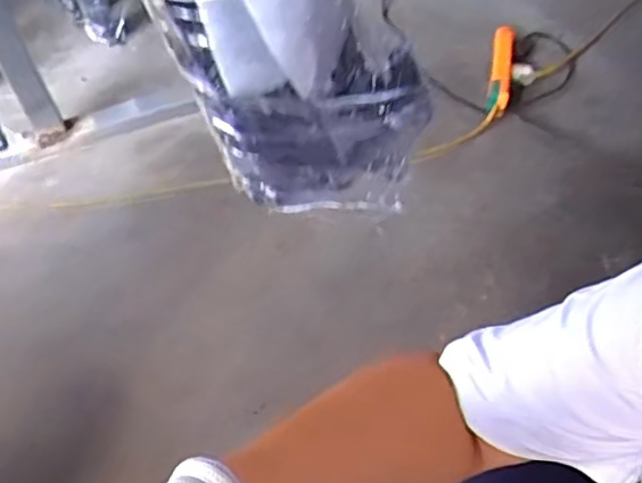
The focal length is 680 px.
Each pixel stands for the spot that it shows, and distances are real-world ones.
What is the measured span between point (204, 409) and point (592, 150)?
71.9 cm

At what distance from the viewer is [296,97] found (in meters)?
0.219

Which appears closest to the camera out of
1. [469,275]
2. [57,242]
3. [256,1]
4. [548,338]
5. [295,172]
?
[256,1]

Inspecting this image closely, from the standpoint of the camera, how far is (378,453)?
1.069 feet

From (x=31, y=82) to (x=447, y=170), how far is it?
2.296 feet

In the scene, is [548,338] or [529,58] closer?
[548,338]

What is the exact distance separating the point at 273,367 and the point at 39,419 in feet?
1.092

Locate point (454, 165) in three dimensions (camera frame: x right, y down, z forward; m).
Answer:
(0.211, -0.119, 1.074)

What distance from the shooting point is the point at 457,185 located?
1050 mm

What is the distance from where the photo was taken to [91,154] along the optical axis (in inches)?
47.25

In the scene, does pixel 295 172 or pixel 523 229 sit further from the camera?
pixel 523 229

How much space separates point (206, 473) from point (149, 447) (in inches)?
29.43

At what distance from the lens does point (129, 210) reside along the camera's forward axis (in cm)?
111.0

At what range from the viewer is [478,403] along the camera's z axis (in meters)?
0.349

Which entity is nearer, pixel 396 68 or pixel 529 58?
pixel 396 68

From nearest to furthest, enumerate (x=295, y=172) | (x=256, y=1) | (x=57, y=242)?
1. (x=256, y=1)
2. (x=295, y=172)
3. (x=57, y=242)

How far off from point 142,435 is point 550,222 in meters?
0.666

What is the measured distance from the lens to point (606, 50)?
3.934 ft

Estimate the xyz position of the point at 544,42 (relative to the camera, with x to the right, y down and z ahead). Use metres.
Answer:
(0.404, -0.359, 1.232)

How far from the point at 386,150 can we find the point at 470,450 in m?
0.191

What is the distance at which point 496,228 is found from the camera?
3.323ft

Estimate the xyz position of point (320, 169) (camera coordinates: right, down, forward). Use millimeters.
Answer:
(0, -27, 254)

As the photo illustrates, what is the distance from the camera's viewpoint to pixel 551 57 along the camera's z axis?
119.9 centimetres
